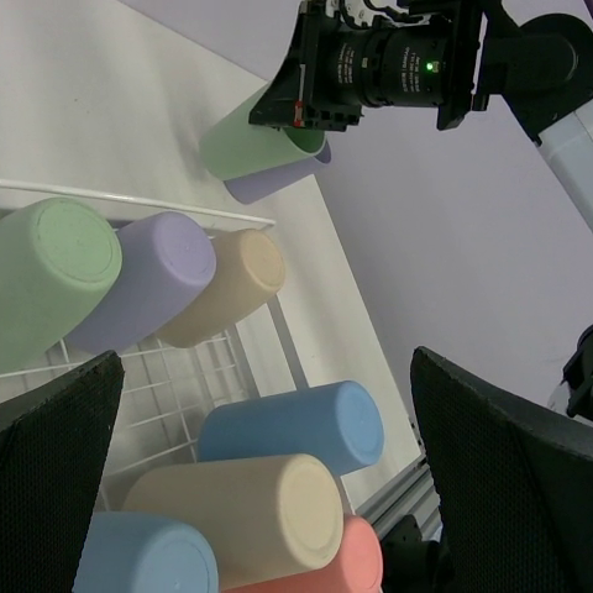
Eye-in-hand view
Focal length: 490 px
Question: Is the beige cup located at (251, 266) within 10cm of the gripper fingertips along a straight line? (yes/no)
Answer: no

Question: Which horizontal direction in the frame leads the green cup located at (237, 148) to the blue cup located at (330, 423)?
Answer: right

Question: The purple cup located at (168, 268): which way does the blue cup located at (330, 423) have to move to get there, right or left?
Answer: left

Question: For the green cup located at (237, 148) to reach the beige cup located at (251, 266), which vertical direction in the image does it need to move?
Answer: down

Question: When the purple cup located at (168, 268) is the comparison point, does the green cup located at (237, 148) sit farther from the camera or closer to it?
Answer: farther

